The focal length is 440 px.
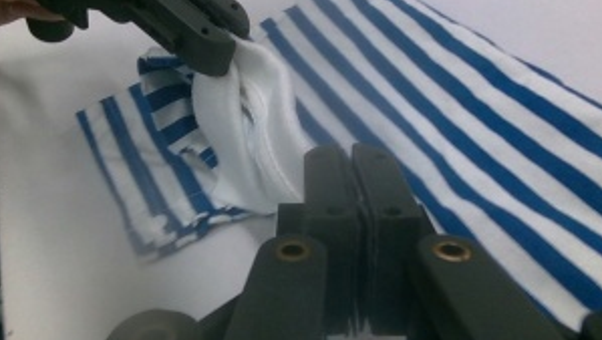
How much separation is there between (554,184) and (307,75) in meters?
0.138

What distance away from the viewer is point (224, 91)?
0.172m

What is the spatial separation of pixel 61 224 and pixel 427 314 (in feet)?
0.674

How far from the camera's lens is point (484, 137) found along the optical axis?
20.0cm

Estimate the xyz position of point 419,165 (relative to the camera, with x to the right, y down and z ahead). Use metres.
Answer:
(0.053, -0.002, 0.195)

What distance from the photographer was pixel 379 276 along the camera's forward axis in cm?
8.0

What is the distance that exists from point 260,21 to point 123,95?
105 millimetres

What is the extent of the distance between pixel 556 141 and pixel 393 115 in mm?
73

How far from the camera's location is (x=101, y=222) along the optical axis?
216 mm

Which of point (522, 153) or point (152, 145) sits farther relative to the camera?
point (152, 145)

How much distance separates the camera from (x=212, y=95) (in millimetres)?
175

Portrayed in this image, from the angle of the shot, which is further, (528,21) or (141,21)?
(528,21)

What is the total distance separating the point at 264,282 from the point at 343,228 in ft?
0.072

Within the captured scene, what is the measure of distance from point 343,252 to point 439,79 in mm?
173

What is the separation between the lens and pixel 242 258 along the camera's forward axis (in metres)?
0.189

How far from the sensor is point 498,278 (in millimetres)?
64

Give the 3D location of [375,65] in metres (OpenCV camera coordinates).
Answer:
(0.042, -0.059, 0.244)

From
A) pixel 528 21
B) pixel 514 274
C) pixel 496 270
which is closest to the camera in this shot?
pixel 496 270

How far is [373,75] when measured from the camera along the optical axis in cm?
23.9

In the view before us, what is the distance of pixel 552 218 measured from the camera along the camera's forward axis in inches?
6.70

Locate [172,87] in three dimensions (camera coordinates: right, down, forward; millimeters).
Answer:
(-66, -43, 224)

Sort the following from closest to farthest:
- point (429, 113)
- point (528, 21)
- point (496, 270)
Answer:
point (496, 270) → point (429, 113) → point (528, 21)

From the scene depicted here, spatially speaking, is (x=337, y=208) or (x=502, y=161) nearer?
(x=337, y=208)
